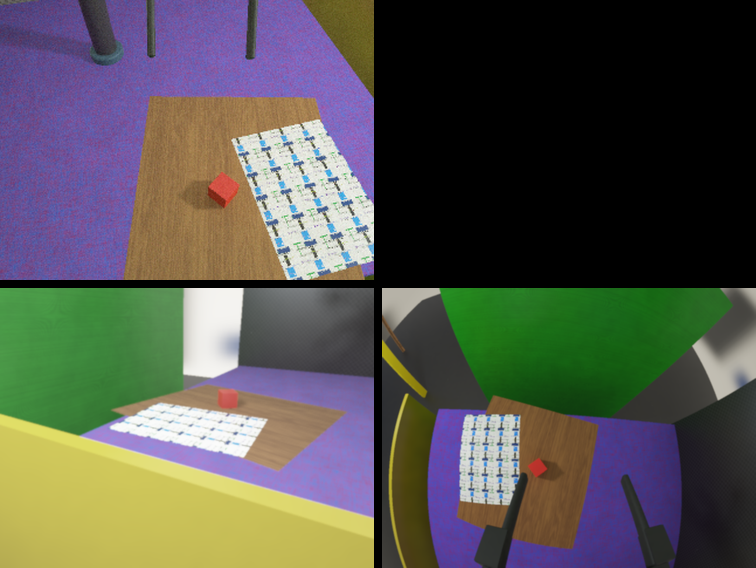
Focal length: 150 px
From the camera, how far is the cube at (x=537, y=467)? Report lengths in centimetres. Format: JSON
Answer: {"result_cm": 41.6}
Where along the depth axis is the spot at pixel (x=550, y=415), counting from the camera? Report lengths in centimetres. Format: JSON
Answer: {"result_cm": 51.6}
Is the spot at pixel (x=569, y=387) less than 180cm out from the lens? Format: JSON
Answer: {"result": true}
camera to the spot at pixel (x=617, y=312) distance pls
Report lengths in centimetres. Format: JSON
Answer: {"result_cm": 42.0}
Given the spot at pixel (x=698, y=414) and the spot at pixel (x=642, y=298), return the one closer to the camera. Format: JSON
Answer: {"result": "spot at pixel (x=642, y=298)"}
